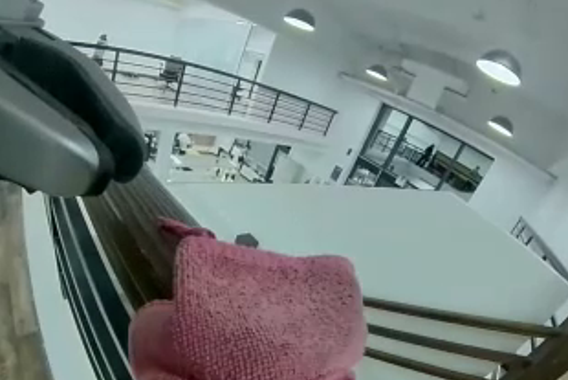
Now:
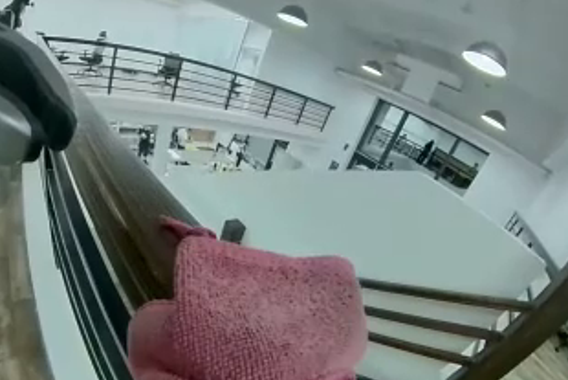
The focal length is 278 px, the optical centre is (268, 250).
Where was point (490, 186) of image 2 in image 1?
[495, 191]
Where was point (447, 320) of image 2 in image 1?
[472, 344]
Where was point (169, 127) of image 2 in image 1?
[171, 132]
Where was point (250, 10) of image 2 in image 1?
[255, 14]
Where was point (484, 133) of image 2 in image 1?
[490, 139]
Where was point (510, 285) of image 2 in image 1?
[536, 310]
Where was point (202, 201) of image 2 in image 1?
[209, 210]
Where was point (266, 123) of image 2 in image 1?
[269, 128]
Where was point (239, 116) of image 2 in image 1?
[241, 121]
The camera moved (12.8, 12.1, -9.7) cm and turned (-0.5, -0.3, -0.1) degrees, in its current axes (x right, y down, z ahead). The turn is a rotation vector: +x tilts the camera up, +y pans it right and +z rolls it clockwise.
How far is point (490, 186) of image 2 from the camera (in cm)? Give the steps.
Same point in image 1: (495, 191)
Lens distortion: too large to triangulate
Depth ≈ 570.0 cm
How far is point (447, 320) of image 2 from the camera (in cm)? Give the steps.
Same point in image 1: (472, 344)
Lens distortion: too large to triangulate
Depth ≈ 142.3 cm
